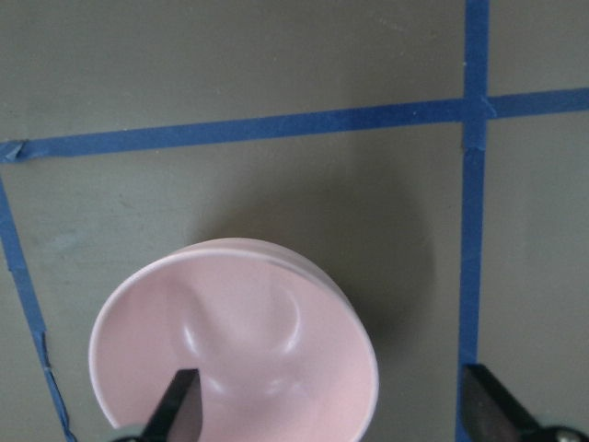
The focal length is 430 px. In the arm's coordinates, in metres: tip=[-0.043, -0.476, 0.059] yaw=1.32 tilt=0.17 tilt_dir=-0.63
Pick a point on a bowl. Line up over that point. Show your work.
Bowl: at (242, 310)
Spot straight below the gripper: (327, 322)
Gap right in the picture: about -0.045 m
Gap up in the picture: about -0.003 m
Picture right, in the arm's axes = (cos(yaw), sin(yaw)) = (cos(1.32), sin(1.32)) = (0.248, 0.969)
Picture up, in the arm's axes = (-sin(yaw), cos(yaw)) = (-0.969, 0.248)
Move = gap right * picture right + gap up * picture up = -0.045 * (0.248, 0.969) + (-0.003) * (-0.969, 0.248) = (-0.008, -0.044) m
Goal = tip + move = (-0.043, -0.476) + (-0.008, -0.044) = (-0.051, -0.520) m
Distance to move = sqrt((-0.008)^2 + (-0.044)^2) = 0.045 m
Lined up already (within 0.02 m)? 0.045 >= 0.02, so no
